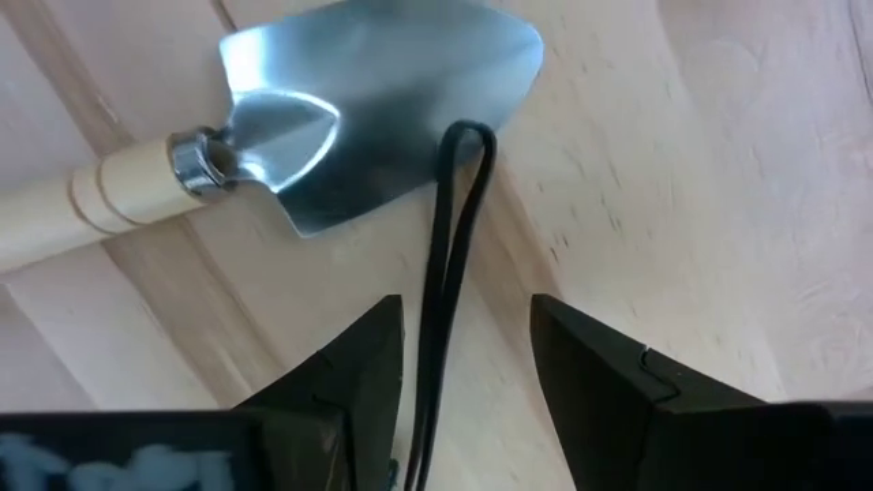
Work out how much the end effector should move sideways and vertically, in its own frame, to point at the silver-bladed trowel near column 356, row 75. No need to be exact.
Left 0.03m, then up 0.06m.
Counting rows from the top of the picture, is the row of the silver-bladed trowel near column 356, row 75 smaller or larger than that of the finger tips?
Smaller.
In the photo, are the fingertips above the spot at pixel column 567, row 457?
Yes.
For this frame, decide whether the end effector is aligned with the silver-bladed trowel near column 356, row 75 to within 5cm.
No.
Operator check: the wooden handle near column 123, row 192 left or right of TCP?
Left.
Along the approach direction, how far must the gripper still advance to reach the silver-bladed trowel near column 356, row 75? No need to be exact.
~0.01m.
